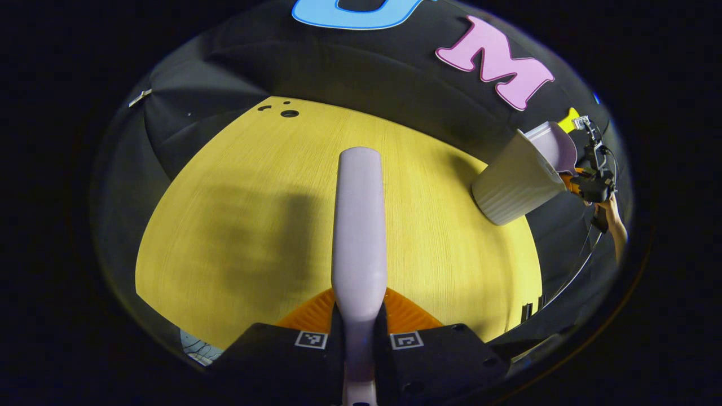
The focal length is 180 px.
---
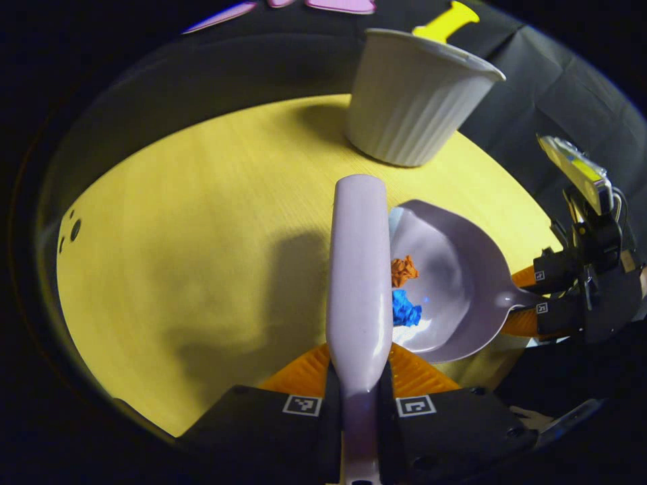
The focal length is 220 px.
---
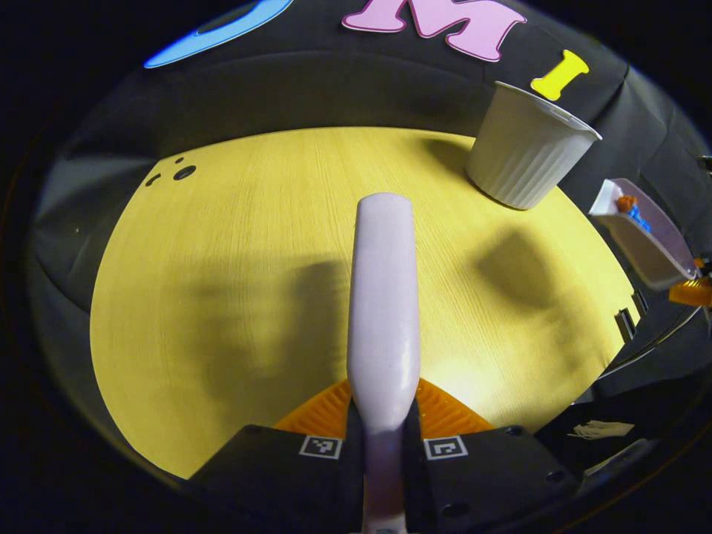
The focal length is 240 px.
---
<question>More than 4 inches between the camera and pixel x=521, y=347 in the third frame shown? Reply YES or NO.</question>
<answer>YES</answer>
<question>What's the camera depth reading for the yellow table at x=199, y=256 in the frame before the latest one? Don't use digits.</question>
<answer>Nine inches</answer>
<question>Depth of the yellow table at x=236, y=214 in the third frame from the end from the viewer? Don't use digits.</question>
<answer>Nine inches</answer>
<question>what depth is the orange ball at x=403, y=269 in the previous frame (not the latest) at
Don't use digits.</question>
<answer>Nine inches</answer>
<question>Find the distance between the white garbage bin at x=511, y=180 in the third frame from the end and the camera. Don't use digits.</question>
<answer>Twelve inches</answer>
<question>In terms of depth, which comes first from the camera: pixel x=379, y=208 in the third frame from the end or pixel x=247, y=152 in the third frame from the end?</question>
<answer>Pixel x=379, y=208 in the third frame from the end</answer>
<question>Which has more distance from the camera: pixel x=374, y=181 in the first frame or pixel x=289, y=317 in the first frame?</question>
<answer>Pixel x=374, y=181 in the first frame</answer>
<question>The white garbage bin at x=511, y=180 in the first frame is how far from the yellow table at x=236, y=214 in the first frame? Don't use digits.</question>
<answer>Twenty-two inches</answer>
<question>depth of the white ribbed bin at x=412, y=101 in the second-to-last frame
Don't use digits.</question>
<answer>Eight inches</answer>
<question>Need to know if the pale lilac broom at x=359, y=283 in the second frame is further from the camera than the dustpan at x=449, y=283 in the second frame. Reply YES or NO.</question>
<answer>NO</answer>
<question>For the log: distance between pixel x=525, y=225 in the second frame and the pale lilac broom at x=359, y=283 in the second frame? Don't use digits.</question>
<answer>Sixteen inches</answer>
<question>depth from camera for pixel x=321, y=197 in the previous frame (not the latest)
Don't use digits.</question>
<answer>Eleven inches</answer>
